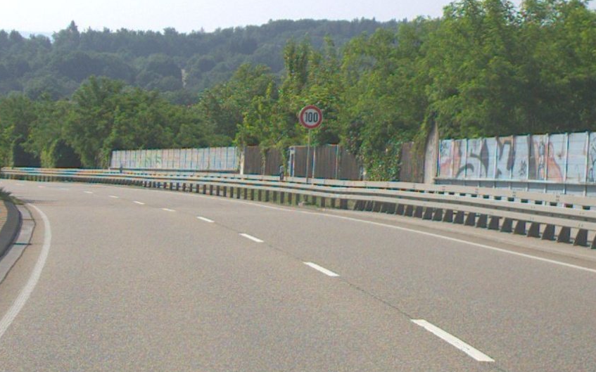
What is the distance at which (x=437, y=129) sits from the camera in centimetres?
7628

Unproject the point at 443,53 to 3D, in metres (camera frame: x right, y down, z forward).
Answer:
(4.67, -4.21, 77.50)

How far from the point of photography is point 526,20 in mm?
65302

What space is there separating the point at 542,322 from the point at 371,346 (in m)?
3.48

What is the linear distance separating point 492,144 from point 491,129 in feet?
13.1

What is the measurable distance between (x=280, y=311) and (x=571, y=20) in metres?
45.4

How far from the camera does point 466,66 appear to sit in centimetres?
6848

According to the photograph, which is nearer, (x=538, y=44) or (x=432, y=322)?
(x=432, y=322)

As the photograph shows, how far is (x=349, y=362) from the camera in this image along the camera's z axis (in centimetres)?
1757

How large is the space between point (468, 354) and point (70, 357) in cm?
301

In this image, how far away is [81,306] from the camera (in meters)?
23.3

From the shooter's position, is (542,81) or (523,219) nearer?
(523,219)

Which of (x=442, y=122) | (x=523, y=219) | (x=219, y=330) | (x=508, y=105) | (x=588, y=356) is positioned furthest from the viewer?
(x=442, y=122)

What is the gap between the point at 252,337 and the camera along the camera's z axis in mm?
19584

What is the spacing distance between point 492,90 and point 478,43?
2466mm

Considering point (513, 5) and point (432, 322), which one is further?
point (513, 5)

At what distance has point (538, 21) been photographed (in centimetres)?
7050

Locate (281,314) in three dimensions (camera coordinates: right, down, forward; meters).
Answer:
(-0.16, 1.19, 22.47)

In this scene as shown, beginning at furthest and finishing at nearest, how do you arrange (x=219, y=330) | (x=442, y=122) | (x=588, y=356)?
(x=442, y=122)
(x=219, y=330)
(x=588, y=356)

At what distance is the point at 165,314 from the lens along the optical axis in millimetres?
22338

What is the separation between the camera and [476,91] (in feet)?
221

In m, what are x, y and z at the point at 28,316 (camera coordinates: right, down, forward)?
(-2.45, 1.18, 21.81)

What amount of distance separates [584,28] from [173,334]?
49.9m
